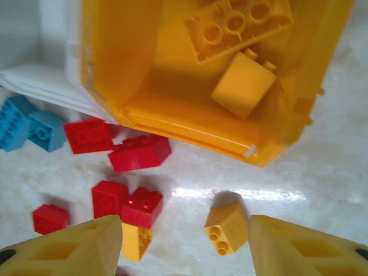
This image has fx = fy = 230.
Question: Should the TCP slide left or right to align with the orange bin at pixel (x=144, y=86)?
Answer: I'd say left.

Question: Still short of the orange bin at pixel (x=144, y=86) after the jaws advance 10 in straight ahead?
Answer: no

